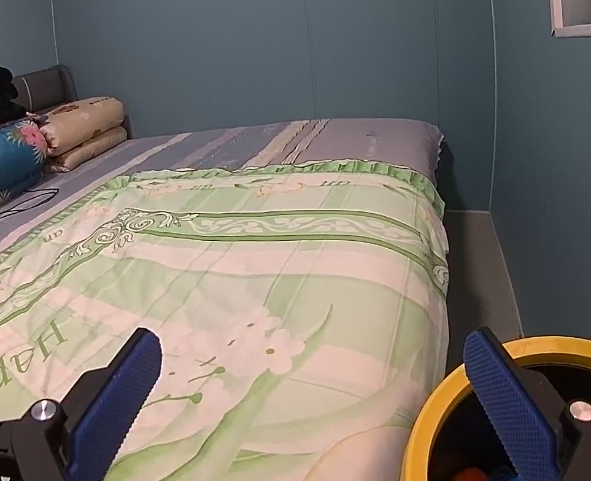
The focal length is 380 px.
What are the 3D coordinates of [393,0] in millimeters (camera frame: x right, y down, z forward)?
(423, -1059, 1389)

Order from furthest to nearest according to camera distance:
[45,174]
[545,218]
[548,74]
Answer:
[45,174] → [545,218] → [548,74]

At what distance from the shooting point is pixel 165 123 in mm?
2053

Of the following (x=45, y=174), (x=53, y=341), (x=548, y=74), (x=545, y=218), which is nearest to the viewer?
(x=53, y=341)

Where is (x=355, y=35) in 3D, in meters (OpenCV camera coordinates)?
(0.264, -0.929, 1.526)

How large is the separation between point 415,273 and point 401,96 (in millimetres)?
1322

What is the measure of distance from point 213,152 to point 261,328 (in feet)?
3.81

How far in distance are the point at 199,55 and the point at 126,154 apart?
0.65m

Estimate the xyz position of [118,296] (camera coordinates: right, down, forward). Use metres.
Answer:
(-0.282, 0.091, 0.550)

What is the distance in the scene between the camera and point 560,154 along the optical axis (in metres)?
0.73

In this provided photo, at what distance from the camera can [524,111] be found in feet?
3.35

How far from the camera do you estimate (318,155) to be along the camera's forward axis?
1178 millimetres

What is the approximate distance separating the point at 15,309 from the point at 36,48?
235.3 centimetres

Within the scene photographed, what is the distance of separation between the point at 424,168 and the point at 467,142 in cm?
71.7

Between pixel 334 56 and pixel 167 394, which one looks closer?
pixel 167 394

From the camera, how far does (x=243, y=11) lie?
1611 mm

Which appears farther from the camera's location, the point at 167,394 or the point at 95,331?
the point at 95,331

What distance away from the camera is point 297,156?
1187 mm

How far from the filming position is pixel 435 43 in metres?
1.43

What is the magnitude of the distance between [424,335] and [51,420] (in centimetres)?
42.5

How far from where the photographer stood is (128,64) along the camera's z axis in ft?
6.36

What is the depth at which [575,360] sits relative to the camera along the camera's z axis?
0.917 feet

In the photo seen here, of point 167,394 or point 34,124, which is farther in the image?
point 34,124
